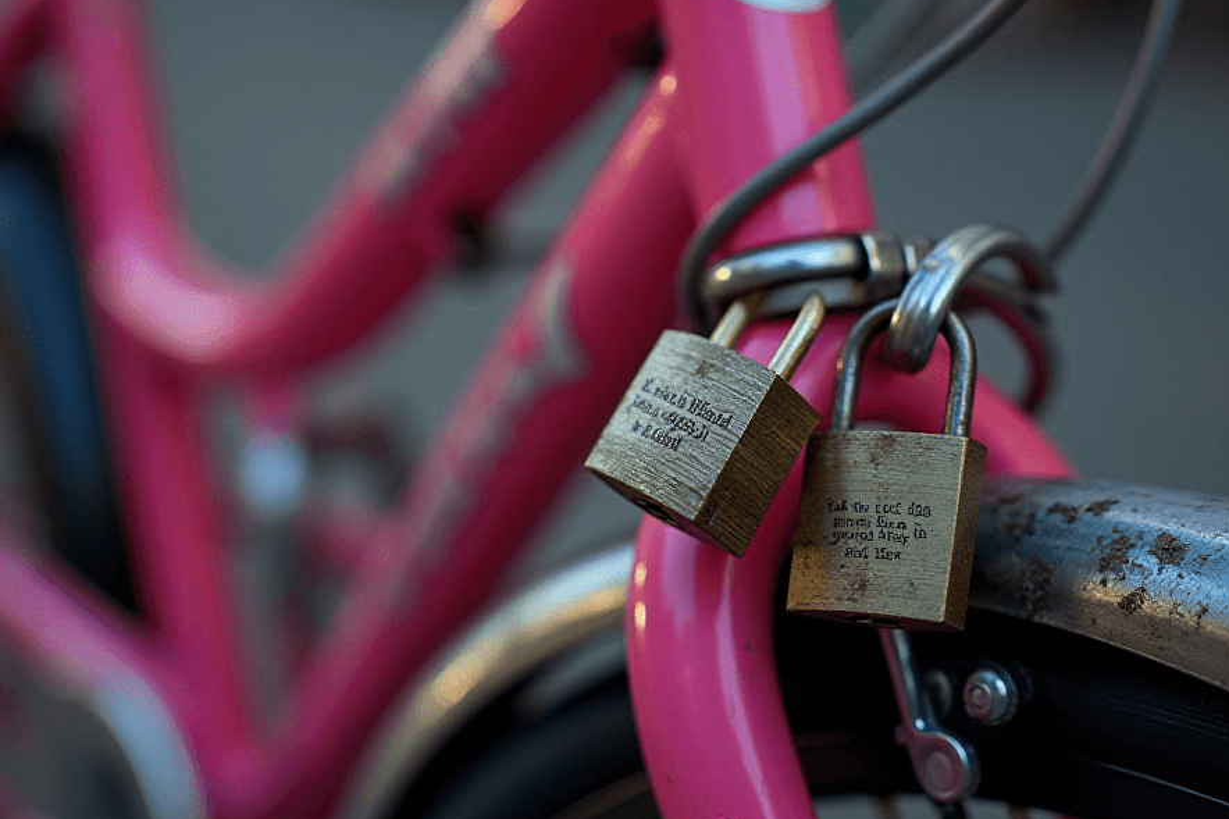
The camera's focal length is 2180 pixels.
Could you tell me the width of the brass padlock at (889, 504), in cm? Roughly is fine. 4 cm
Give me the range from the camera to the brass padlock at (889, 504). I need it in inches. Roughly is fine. 18 in
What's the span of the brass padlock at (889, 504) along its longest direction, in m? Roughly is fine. 0.06 m
